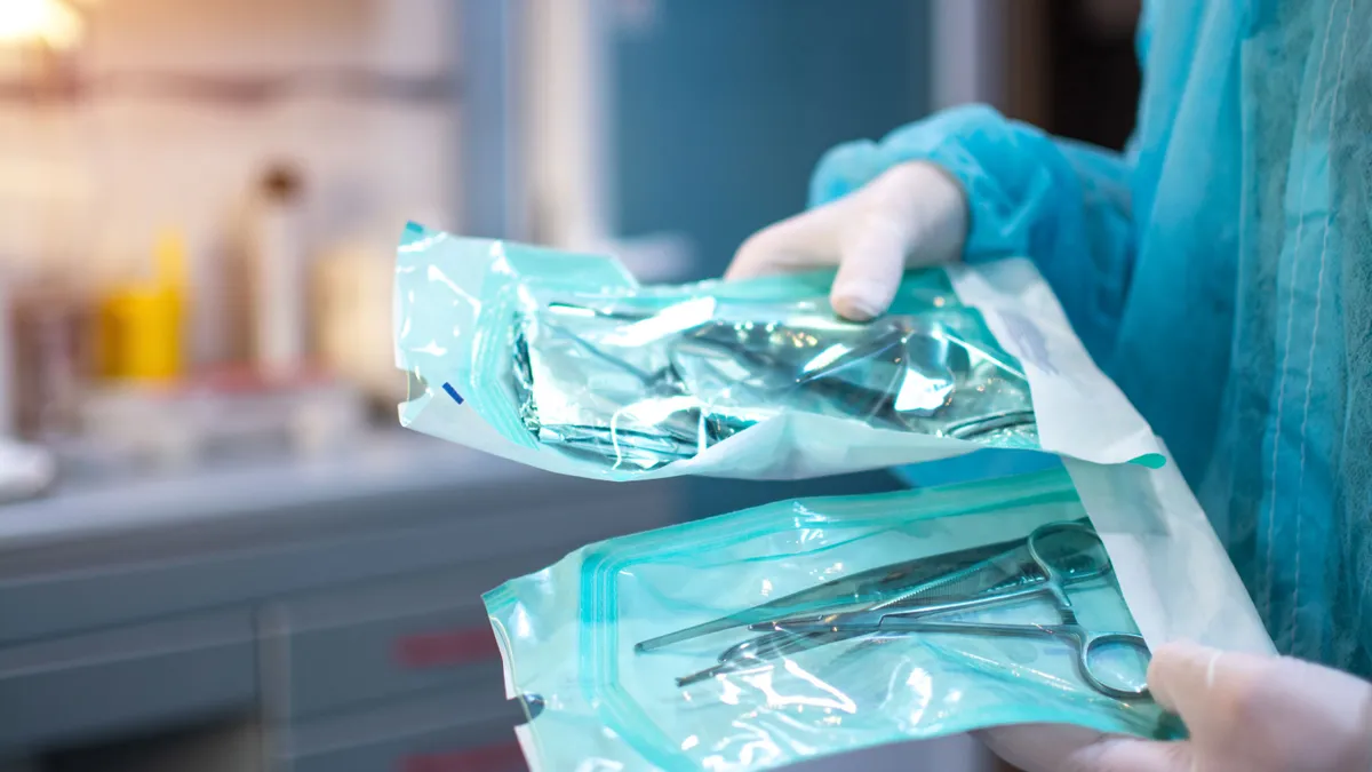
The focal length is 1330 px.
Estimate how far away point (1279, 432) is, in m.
0.477
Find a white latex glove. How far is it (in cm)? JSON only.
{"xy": [867, 238], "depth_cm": 51.3}
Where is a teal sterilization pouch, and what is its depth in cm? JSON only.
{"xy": [858, 623], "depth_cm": 42.9}
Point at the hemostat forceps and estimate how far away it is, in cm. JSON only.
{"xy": [1002, 596], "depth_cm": 43.8}
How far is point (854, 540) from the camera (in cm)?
45.4
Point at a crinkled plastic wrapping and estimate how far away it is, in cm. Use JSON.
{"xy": [735, 368], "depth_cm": 49.1}
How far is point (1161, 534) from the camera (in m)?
0.446
